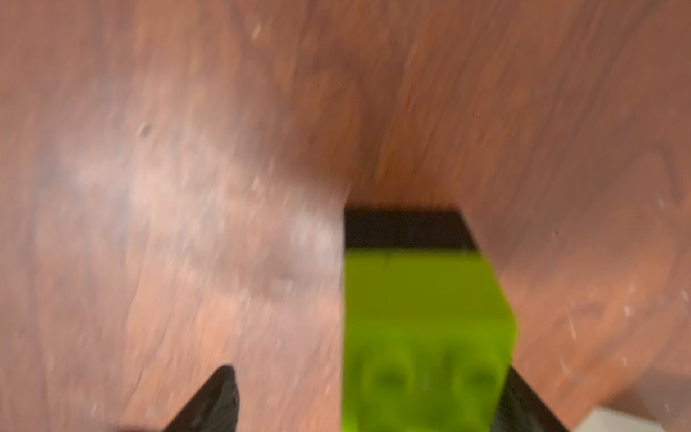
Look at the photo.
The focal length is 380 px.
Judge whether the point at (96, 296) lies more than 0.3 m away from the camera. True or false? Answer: false
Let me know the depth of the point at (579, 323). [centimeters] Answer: approx. 12.0 cm
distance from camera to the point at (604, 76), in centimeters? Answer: approx. 8.1 cm
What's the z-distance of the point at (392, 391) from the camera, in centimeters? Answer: approx. 7.0 cm
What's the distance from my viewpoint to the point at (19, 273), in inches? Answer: approx. 4.4 in
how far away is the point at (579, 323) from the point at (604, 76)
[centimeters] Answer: approx. 7.5 cm
